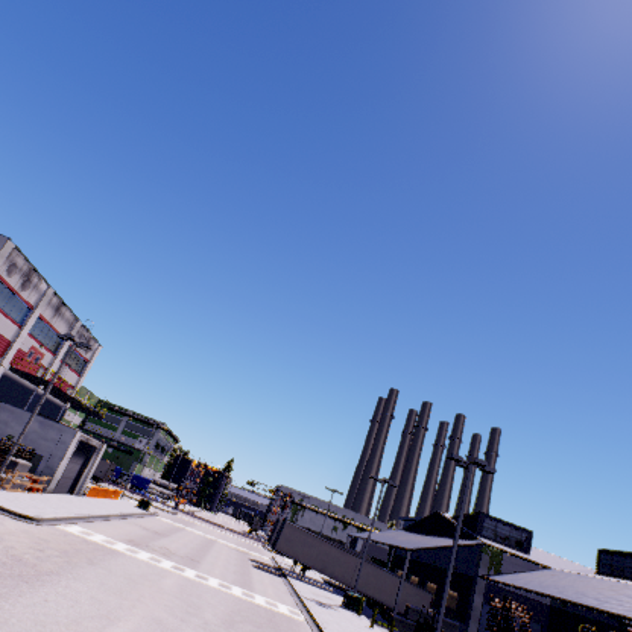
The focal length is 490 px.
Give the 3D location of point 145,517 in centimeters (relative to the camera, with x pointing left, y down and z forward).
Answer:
(1803, 2122, 5066)

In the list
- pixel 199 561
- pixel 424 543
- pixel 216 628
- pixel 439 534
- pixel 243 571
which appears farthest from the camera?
pixel 439 534

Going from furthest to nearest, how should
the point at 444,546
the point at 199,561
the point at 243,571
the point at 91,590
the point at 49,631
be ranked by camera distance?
1. the point at 444,546
2. the point at 243,571
3. the point at 199,561
4. the point at 91,590
5. the point at 49,631

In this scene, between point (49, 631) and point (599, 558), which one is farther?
point (599, 558)

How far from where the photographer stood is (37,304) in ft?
132

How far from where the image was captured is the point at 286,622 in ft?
78.3

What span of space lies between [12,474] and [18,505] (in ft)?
13.5

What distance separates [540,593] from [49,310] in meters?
43.6

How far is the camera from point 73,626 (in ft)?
41.1

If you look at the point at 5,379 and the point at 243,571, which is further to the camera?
the point at 5,379

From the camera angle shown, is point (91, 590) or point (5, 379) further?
point (5, 379)

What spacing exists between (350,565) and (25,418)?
31.1 m

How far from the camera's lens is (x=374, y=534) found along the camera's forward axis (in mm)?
57675

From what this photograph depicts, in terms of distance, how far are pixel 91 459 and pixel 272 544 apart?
61.3 feet

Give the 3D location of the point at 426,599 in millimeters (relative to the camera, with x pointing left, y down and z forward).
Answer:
(-10146, 26336, 45311)

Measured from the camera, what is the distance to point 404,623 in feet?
119

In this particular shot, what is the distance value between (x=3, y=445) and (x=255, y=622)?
80.9 ft

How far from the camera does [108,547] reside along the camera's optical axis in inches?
1005

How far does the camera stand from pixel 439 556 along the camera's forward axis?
155 ft

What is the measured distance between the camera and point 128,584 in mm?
19285

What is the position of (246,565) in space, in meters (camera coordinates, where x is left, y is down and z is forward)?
(6.01, 21.55, 41.66)

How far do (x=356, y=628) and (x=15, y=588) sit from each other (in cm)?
2108

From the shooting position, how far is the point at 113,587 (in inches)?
706
